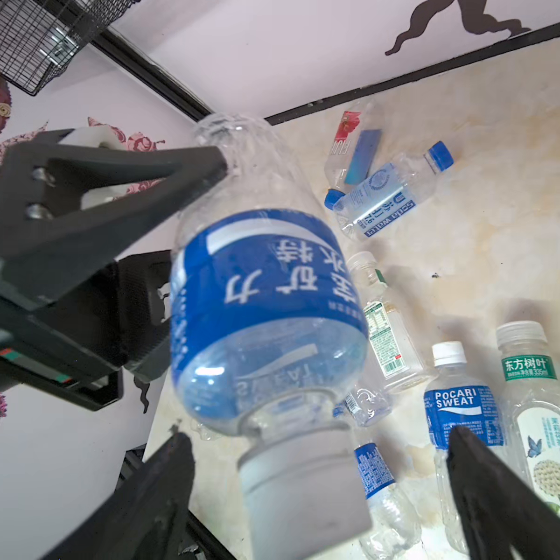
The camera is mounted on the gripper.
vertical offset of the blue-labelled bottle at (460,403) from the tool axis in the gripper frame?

0.141 m down

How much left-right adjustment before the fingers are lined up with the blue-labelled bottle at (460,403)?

0.129 m to the right

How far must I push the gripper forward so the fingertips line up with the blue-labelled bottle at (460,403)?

0.135 m

